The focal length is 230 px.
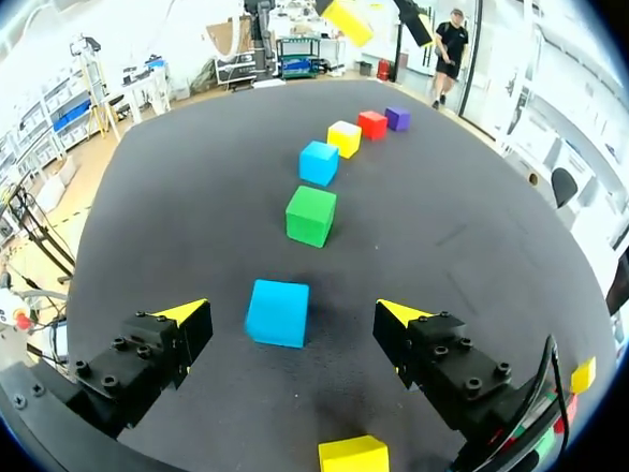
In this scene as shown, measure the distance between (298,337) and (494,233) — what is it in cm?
22.7

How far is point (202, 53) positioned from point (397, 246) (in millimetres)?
4109

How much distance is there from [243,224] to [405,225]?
0.14 metres

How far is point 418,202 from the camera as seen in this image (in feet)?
0.69

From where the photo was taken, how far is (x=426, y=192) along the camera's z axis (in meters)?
0.22

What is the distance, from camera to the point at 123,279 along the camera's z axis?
13.8cm

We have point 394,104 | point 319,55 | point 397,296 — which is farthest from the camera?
point 319,55

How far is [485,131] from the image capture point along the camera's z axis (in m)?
2.27

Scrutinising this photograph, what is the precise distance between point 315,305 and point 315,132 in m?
0.24

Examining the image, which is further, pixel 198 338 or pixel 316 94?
pixel 316 94

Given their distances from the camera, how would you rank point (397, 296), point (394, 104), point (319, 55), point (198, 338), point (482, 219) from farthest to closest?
point (319, 55) > point (394, 104) > point (482, 219) > point (397, 296) > point (198, 338)

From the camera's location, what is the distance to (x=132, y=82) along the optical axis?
1.16m

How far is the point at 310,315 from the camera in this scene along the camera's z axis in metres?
0.14

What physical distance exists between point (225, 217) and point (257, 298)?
0.10 meters

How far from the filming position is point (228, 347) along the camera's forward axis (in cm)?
12.1

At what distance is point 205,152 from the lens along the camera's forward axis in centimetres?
25.2

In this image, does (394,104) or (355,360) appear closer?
(355,360)

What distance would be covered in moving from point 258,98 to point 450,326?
0.47 m

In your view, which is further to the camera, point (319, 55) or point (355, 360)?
point (319, 55)

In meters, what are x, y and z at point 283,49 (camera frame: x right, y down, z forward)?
(-0.466, -3.152, 2.864)

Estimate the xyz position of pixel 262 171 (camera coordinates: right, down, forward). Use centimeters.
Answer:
(-5.5, -6.9, 22.9)

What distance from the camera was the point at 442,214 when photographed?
0.667 feet

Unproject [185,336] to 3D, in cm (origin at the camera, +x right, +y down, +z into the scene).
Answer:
(-5.0, 4.1, 7.3)
